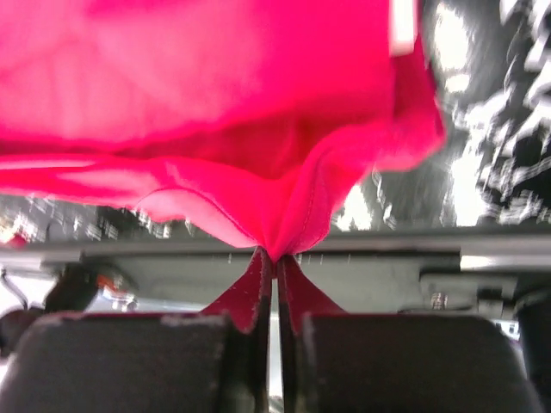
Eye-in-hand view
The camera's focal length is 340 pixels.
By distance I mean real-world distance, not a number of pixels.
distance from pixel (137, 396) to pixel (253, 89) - 18.9 cm
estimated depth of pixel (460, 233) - 24.5 cm
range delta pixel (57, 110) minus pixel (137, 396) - 23.5 cm
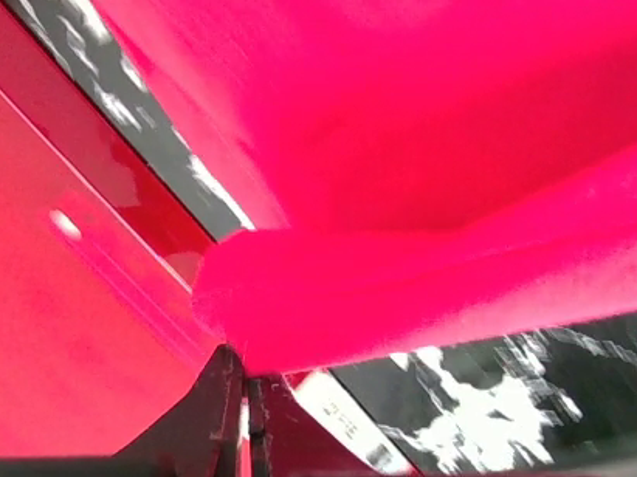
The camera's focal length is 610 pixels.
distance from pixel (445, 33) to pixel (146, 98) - 9.2 cm
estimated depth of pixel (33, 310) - 25.0 cm
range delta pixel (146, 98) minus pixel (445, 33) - 3.0 cm
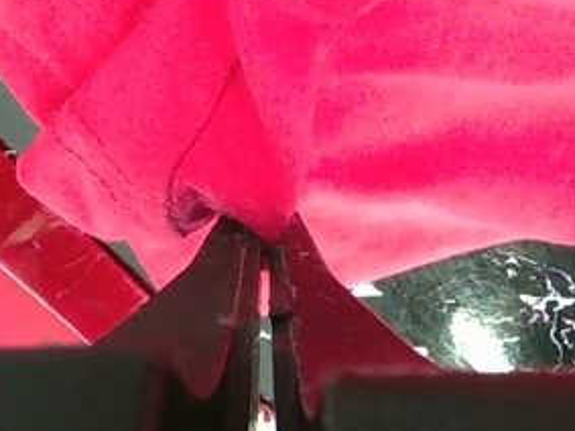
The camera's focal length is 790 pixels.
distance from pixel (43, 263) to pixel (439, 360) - 13.3 cm
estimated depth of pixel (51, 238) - 19.0 cm
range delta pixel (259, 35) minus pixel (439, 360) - 3.6 cm
